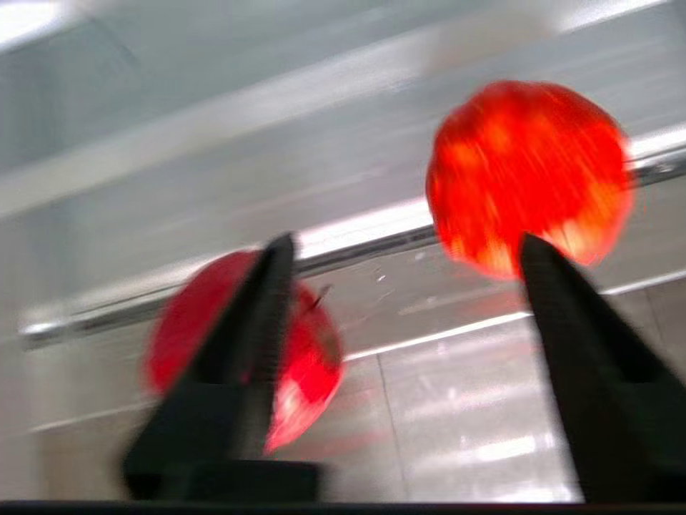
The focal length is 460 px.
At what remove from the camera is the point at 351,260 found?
1.000 feet

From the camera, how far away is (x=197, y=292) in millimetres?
190

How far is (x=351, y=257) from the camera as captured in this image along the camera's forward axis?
0.303 meters

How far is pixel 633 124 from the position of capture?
0.245m

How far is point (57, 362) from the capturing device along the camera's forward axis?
13.38 inches
